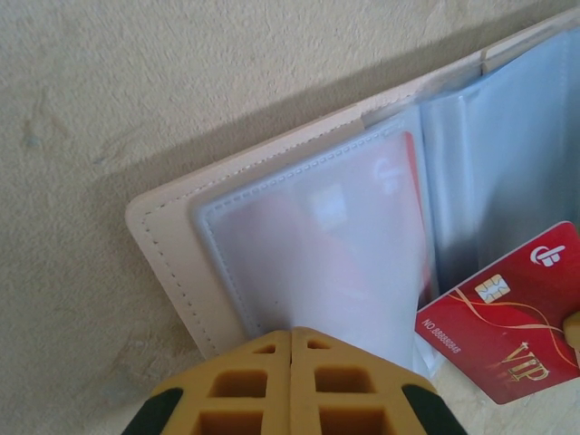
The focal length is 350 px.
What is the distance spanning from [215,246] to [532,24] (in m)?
0.125

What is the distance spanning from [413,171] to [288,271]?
0.046 meters

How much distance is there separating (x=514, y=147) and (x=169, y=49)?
10.9cm

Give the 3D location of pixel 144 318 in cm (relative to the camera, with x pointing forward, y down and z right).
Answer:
(8.5, 2.5, -3.4)

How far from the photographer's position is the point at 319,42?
3.43 inches

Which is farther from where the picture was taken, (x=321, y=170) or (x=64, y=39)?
(x=321, y=170)

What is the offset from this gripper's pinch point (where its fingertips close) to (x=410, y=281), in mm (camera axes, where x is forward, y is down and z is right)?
(18, -13, 38)

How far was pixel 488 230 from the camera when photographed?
0.120 m

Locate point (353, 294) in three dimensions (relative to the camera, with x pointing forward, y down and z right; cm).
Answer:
(10.2, 2.3, 2.0)

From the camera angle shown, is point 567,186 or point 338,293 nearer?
point 338,293

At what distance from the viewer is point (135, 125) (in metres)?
0.075

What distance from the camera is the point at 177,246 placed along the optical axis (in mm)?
81

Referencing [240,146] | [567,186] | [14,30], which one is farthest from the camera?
[567,186]

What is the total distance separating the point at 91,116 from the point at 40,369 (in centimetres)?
5.7

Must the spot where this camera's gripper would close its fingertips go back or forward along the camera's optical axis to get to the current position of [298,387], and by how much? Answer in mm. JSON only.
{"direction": "back", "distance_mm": 30}

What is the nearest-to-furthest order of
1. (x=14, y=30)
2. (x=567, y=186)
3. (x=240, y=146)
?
(x=14, y=30), (x=240, y=146), (x=567, y=186)

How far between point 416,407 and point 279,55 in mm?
78

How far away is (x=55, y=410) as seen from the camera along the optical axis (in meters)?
0.082

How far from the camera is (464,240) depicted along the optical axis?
0.117m

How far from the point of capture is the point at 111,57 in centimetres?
7.0

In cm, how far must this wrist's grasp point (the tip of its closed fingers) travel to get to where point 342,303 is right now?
1.9

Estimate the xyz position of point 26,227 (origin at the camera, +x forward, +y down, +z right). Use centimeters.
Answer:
(7.1, 0.2, -5.3)

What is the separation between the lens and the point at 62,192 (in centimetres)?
7.2

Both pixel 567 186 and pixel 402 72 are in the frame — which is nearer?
pixel 402 72

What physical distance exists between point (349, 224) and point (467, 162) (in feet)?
0.139

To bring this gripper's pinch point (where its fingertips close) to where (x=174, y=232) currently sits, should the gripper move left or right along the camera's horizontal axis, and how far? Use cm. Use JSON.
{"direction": "left", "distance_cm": 2.6}

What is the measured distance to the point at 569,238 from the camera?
99 millimetres
